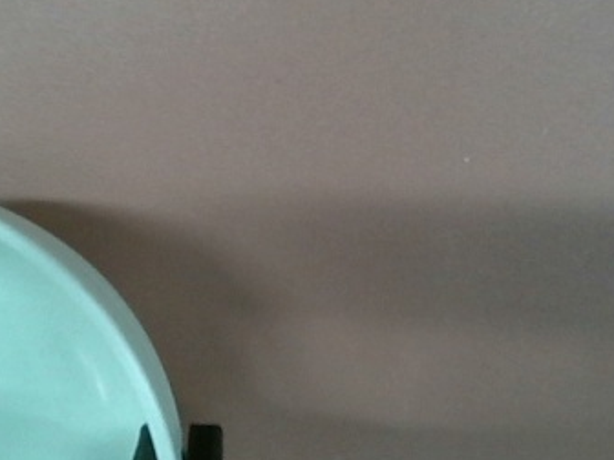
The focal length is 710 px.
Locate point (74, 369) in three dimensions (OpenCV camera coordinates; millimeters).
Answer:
(-59, 35, 173)

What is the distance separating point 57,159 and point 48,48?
1.09 inches

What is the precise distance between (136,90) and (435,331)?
0.321 feet

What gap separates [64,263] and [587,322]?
131 millimetres

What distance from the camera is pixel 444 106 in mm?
176

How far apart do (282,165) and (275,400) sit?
6.3cm

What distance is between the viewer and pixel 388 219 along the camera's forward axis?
7.12 inches

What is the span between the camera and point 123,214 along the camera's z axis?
177 mm

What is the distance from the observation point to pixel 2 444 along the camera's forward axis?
0.18 meters

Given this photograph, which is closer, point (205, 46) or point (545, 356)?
point (205, 46)

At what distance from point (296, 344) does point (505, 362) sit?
0.177 ft

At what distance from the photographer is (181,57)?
170 mm

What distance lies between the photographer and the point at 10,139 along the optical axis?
0.17 m

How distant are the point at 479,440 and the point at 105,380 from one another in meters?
0.10

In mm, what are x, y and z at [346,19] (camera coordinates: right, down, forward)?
(9, -51, 170)

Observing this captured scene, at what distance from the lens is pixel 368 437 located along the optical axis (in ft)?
0.63

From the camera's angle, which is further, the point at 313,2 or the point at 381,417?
the point at 381,417

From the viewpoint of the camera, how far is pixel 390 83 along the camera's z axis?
0.570 ft

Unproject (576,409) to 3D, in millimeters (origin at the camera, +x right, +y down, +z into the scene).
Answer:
(70, 47, 194)

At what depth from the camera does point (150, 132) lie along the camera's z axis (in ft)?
0.57
